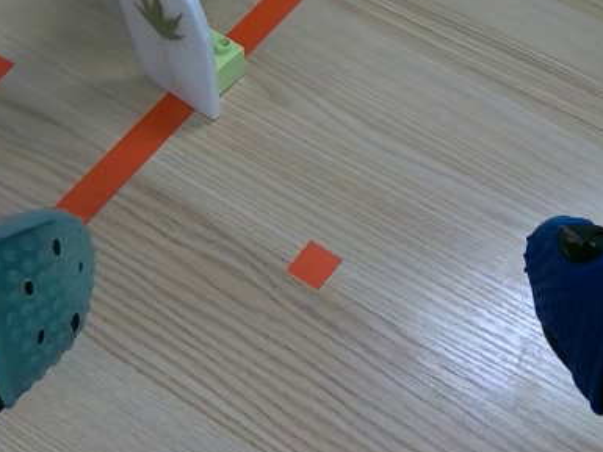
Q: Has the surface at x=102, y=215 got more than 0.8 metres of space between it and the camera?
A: no
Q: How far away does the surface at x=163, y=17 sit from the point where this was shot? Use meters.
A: Around 0.299 metres.
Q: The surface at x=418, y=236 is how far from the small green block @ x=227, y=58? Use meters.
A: Looks like 0.142 metres.
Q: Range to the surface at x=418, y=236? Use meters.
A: Around 0.310 metres.
